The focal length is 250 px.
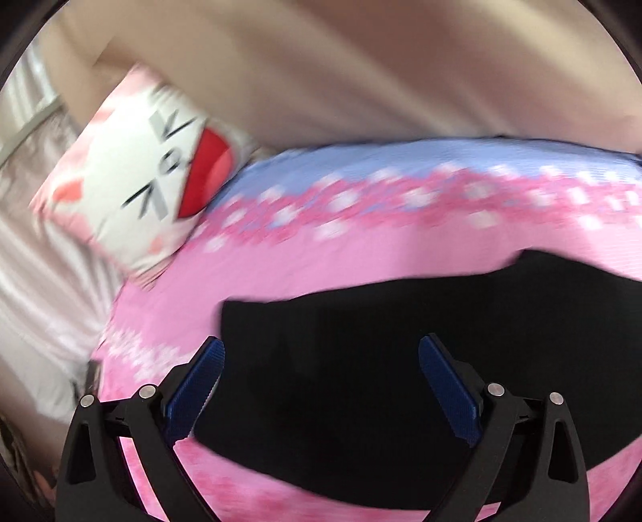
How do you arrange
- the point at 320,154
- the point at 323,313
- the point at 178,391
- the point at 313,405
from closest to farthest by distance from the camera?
the point at 178,391, the point at 313,405, the point at 323,313, the point at 320,154

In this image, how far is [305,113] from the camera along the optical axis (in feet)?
1.175

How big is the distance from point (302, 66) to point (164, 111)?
251mm

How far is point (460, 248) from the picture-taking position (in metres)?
0.247

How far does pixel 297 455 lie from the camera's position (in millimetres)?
164

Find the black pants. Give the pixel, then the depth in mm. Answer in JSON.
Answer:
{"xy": [381, 361], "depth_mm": 190}

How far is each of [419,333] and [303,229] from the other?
20.9 cm

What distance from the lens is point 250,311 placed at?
9.21 inches

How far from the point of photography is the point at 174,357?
0.908ft

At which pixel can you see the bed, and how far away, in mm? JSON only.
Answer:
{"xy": [361, 257], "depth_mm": 281}

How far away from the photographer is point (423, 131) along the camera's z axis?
34.9cm

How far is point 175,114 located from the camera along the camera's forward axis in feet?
1.047

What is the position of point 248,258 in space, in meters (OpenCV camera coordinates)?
(-0.104, -0.016, 0.339)

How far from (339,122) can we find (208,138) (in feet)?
0.779

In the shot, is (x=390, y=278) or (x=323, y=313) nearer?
(x=323, y=313)

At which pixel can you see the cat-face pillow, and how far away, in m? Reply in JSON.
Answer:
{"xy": [137, 177], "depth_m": 0.300}

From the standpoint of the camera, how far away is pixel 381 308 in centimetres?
21.4

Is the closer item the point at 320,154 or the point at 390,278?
the point at 390,278

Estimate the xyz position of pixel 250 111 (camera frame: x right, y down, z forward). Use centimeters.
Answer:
(-12.9, -28.6, 37.2)

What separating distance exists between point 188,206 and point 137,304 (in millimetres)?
211
